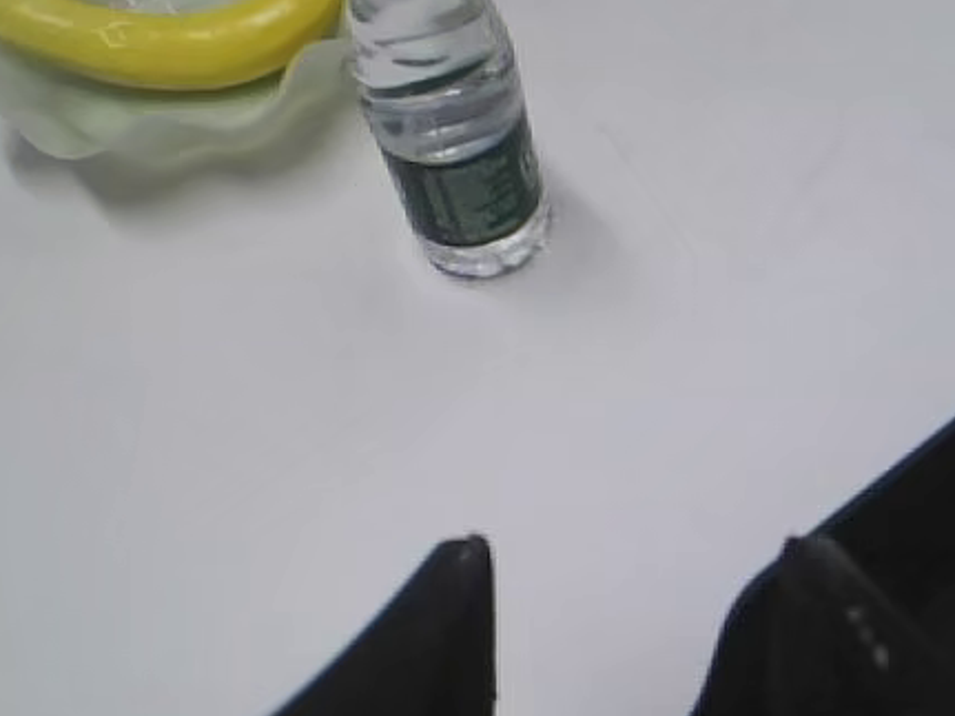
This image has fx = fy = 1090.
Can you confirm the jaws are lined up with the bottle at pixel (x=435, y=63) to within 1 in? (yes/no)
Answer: no
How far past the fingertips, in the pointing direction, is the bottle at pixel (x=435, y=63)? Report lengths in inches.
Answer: 10.7
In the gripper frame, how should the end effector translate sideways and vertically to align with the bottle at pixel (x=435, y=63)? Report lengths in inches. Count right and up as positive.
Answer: (-2.4, 1.0)
